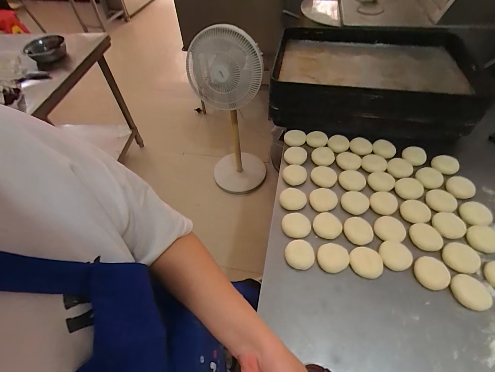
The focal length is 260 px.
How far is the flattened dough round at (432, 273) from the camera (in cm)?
54.3
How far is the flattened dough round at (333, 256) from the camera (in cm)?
56.9
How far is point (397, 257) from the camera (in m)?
0.562
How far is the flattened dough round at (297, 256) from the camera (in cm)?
57.7
